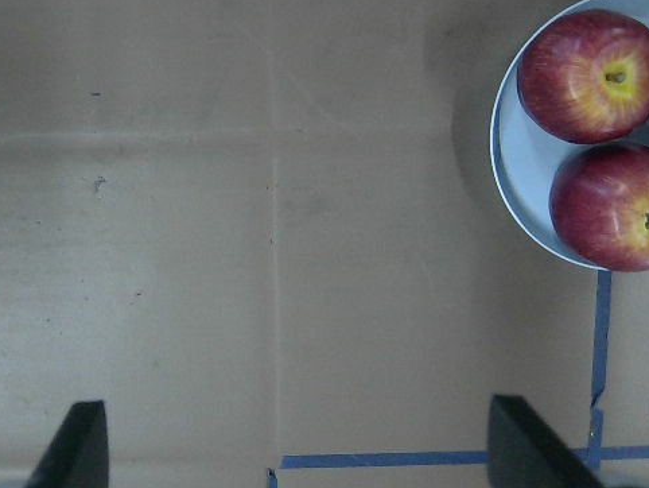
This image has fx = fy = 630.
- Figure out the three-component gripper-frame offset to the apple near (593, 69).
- 180 mm right, 102 mm up and 202 mm forward, gripper frame.
